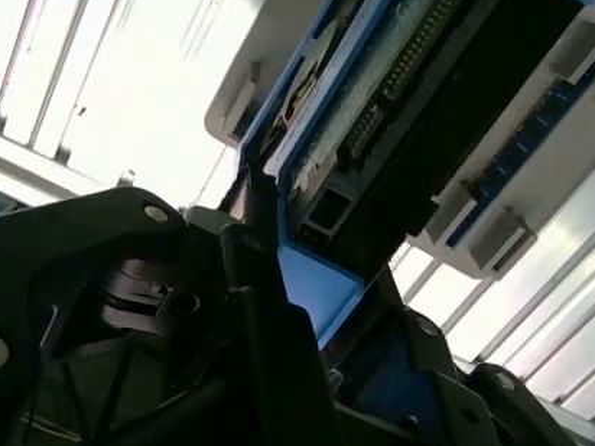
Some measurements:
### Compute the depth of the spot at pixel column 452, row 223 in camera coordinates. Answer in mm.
337

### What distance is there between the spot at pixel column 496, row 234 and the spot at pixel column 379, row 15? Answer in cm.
24.9

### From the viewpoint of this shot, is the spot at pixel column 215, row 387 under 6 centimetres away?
nope

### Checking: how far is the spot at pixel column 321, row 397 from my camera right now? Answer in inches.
3.1

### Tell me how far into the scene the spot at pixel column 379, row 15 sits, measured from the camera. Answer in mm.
136

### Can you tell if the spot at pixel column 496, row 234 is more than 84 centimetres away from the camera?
nope

